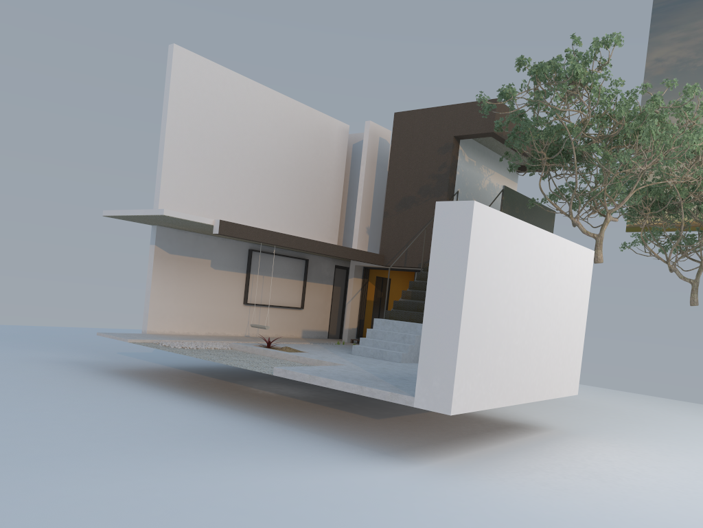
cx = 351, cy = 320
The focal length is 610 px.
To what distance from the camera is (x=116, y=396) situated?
905cm

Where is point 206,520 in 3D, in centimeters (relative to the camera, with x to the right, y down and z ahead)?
(-111, 151, 462)

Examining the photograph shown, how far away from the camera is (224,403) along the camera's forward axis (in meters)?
9.34

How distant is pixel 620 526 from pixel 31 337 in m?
14.8

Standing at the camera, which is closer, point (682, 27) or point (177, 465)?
point (177, 465)

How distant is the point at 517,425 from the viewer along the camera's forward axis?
33.2ft

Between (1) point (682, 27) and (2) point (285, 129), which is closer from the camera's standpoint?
(2) point (285, 129)

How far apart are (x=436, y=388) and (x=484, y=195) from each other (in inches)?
379

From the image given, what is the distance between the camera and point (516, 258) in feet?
24.8

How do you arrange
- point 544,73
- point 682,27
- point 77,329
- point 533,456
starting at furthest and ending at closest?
point 682,27
point 77,329
point 544,73
point 533,456

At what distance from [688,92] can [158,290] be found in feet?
33.9

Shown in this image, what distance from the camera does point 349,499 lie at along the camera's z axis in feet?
17.9

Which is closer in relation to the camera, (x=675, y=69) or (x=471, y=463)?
(x=471, y=463)

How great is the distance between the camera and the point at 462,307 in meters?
6.63

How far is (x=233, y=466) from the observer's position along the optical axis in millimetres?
6091

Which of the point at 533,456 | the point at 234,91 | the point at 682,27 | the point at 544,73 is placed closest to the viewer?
the point at 533,456

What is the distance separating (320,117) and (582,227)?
7300 millimetres

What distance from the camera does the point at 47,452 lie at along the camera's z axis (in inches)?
232

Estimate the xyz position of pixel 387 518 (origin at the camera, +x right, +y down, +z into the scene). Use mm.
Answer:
(301, 1646, 5063)

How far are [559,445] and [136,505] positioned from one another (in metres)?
6.30

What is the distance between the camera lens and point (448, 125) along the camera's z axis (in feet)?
45.7

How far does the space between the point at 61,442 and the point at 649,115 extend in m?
10.3

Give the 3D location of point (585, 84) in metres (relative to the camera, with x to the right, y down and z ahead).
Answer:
(3.79, -3.83, 9.80)
